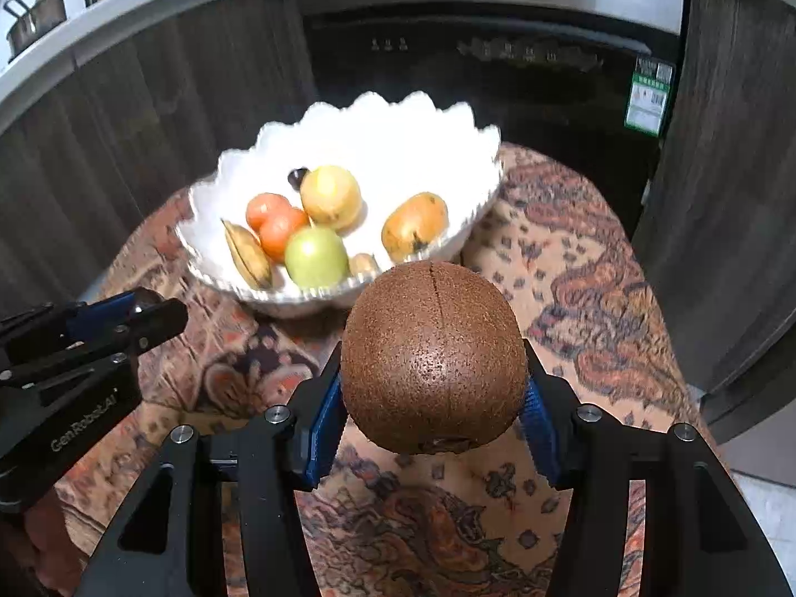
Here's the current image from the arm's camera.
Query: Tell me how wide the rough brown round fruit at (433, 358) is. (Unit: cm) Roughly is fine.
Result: 5 cm
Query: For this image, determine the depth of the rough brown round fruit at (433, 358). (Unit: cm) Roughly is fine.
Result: 8 cm
